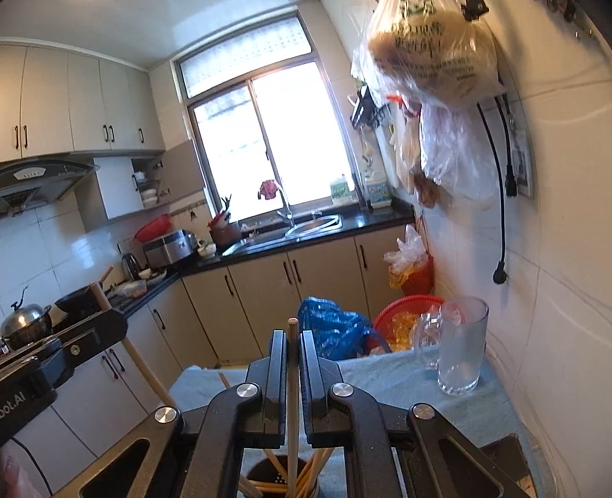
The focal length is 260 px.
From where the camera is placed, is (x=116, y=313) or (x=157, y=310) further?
(x=157, y=310)

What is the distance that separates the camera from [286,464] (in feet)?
0.72

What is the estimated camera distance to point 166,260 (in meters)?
1.48

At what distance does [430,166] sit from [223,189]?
5.946 ft

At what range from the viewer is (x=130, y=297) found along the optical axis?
1201mm

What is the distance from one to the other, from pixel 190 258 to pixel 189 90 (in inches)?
58.65

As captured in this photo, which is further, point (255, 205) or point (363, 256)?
point (255, 205)

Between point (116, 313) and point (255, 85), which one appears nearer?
point (116, 313)

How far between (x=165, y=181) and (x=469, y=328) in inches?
88.36

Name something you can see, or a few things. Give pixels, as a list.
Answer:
- clear glass mug (461,351)

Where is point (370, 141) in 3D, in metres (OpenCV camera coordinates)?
(0.425, -0.699, 1.573)

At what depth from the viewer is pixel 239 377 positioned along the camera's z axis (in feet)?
1.72

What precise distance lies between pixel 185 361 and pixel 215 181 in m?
1.41

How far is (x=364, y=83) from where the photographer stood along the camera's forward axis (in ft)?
3.06

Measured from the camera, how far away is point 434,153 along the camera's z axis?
48.8 cm

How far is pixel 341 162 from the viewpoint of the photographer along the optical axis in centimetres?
186.6

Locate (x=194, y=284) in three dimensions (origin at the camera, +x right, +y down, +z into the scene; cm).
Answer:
(-70.7, 22.0, 154.0)

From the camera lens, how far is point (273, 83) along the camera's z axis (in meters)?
1.76
